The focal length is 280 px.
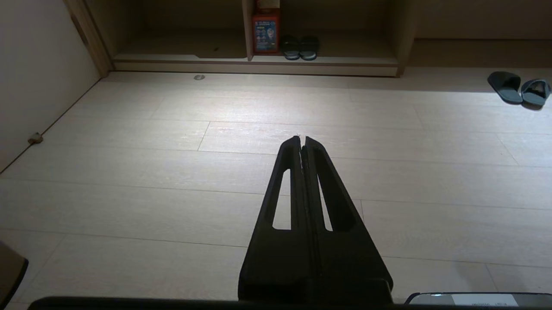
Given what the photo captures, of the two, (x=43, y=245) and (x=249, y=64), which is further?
(x=249, y=64)

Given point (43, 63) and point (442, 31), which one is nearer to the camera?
point (43, 63)

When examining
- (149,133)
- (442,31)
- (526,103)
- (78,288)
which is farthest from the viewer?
(442,31)

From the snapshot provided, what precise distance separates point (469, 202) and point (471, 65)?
41.52 inches

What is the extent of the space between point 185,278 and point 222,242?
5.39 inches

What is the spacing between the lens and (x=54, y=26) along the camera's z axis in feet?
4.150

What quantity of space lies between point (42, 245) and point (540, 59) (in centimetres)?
248.6

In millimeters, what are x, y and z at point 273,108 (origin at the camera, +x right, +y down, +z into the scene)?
(-17, -231, 1316)

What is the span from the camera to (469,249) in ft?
2.576

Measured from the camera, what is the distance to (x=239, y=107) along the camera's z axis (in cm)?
132.7

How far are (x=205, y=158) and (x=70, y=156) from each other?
0.559m

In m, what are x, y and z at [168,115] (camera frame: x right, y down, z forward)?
(-0.503, -0.196, 1.294)

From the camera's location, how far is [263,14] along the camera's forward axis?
1.482m

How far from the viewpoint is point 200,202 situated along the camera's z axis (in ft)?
3.061

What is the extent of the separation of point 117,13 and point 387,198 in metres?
1.742

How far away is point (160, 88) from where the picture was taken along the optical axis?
1.475 metres

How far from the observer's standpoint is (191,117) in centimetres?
127.8

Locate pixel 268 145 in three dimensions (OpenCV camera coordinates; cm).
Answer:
(-3.2, -4.9, 113.2)

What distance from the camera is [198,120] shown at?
1255mm

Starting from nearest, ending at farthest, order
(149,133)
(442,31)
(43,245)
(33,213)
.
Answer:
(43,245)
(33,213)
(149,133)
(442,31)

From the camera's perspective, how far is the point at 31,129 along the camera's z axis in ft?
3.878

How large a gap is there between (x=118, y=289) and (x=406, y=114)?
4.133 feet

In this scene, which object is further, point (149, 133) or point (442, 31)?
point (442, 31)
